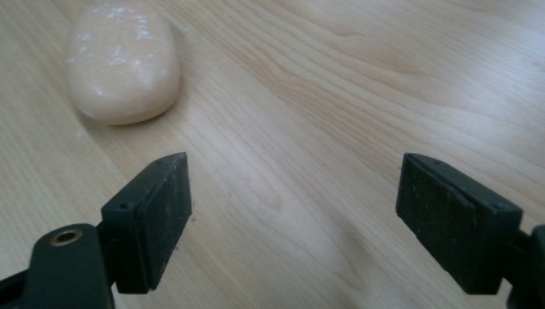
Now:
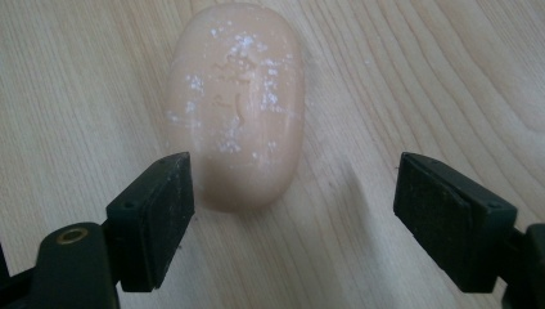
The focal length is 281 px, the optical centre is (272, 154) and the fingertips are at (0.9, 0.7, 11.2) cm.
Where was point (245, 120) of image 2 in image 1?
[126, 45]
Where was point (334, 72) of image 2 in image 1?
[201, 37]
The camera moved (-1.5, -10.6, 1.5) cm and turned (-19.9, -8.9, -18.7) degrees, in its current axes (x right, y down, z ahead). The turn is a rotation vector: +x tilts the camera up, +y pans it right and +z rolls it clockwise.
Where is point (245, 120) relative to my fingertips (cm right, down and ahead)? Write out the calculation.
Same point in image 1: (126, 45)
Lens distortion: small
Without the rotation = (126, 45) rotated by (19.9, 8.9, 18.7) degrees = (215, -124)
Parallax in y = -124 - 120 = -244 px
Pixels from centre = -124 - 154 = -278 px
Depth = (focal length · move down - pixels from centre · move ahead) / parallax = (281 · (-10.6) - (-278) · 1.5) / (-244) = (-2978.6 - (-417)) / (-244) = -2561.6 / (-244) = 10.5 cm
Right of the camera = (x - centre x) · depth / focal length = (245 - 272) · 10.5 / 281 = -1.0 cm
Down from the camera = (y - centre y) · depth / focal length = (120 - 154) · 10.5 / 281 = -1.3 cm
From the fingertips = (right, down, depth) - fingertips = (-1.0, -1.3, 10.5) - (0.9, 0.7, 11.2) = (-1.9, -2.0, -0.7) cm
Would closing now pinch that exact spot? no
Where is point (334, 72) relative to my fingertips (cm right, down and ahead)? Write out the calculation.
Same point in image 1: (201, 37)
Lens distortion: small
Without the rotation = (201, 37) rotated by (19.9, 8.9, 18.7) degrees = (302, -113)
Parallax in y = -113 - 72 = -185 px
Pixels from centre = -113 - 154 = -267 px
Depth = (focal length · move down - pixels from centre · move ahead) / parallax = (281 · (-10.6) - (-267) · 1.5) / (-185) = (-2978.6 - (-400.5)) / (-185) = -2578.1 / (-185) = 13.9 cm
Right of the camera = (x - centre x) · depth / focal length = (334 - 272) · 13.9 / 281 = 3.1 cm
Down from the camera = (y - centre y) · depth / focal length = (72 - 154) · 13.9 / 281 = -4.1 cm
From the fingertips = (right, down, depth) - fingertips = (3.1, -4.1, 13.9) - (0.9, 0.7, 11.2) = (2.2, -4.8, 2.7) cm
Would closing now pinch that exact spot? no
